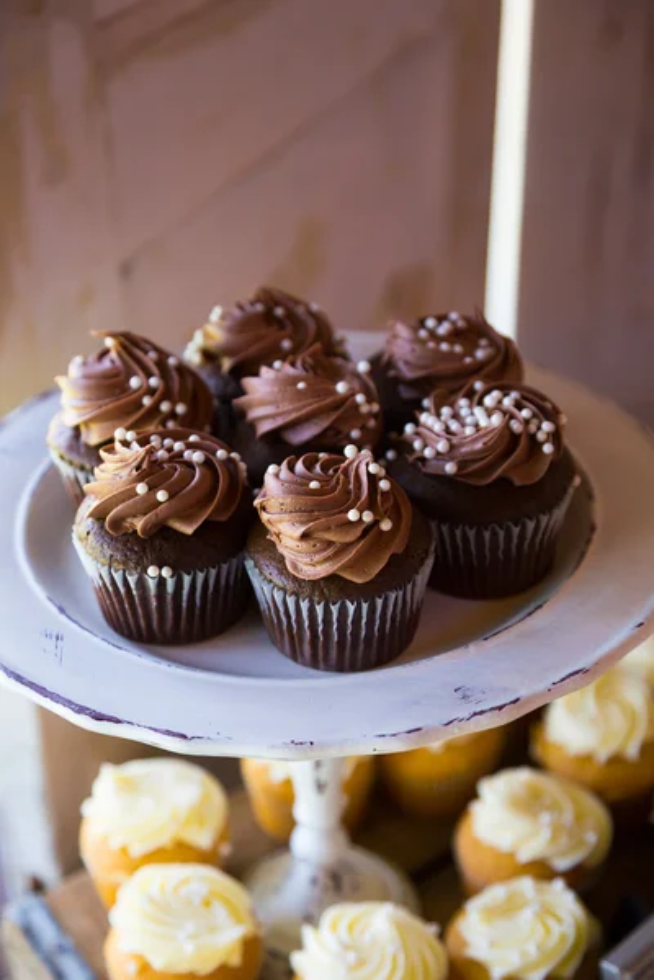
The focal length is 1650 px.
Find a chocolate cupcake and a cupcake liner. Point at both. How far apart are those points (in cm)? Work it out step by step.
Chocolate cupcake: pixel (339, 561), depth ~ 57.3 cm
Cupcake liner: pixel (340, 623), depth ~ 58.6 cm
Gap in the image plane ~ 2.3 cm
Depth gap = 58.6 - 57.3 = 1.3 cm
Total distance = sqrt(gap in the image plane**2 + depth gap**2) = sqrt(2.3**2 + 1.3**2) = 2.6 cm
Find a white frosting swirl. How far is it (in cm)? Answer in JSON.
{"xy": [156, 806], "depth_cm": 70.1}
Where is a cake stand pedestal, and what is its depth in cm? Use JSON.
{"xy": [319, 861], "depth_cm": 70.7}
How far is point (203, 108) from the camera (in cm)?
72.7
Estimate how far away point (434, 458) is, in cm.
61.8
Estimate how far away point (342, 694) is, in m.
0.561
